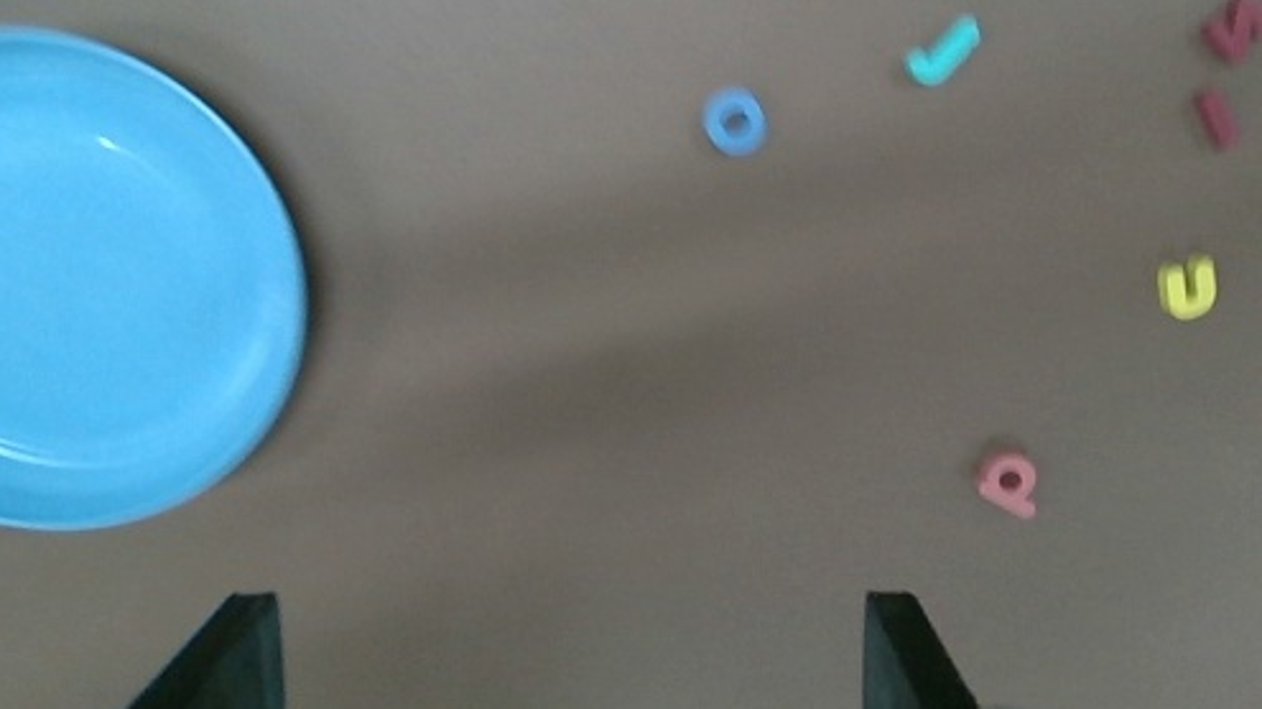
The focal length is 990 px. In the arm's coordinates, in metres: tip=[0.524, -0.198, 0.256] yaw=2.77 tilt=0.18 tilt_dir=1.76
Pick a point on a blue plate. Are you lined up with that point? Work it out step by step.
Blue plate: at (59, 299)
Going straight down, the gripper lands at: (553, 244)
Error right in the picture ≈ -0.199 m
Error up in the picture ≈ -0.012 m
Picture right, in the arm's axes = (cos(yaw), sin(yaw)) = (cos(2.77), sin(2.77)) = (-0.932, 0.363)
Picture up, in the arm's axes = (-sin(yaw), cos(yaw)) = (-0.363, -0.932)
Move = error right · picture right + error up · picture up = -0.199 · (-0.932, 0.363) + (-0.012) · (-0.363, -0.932) = (0.190, -0.061) m
New position = tip + move = (0.524, -0.198) + (0.190, -0.061) = (0.714, -0.259) m
Length of the move = √(0.190² + (-0.061)²) = 0.200 m
Lined up (within 0.02 m)? 0.200 ≥ 0.02, so no
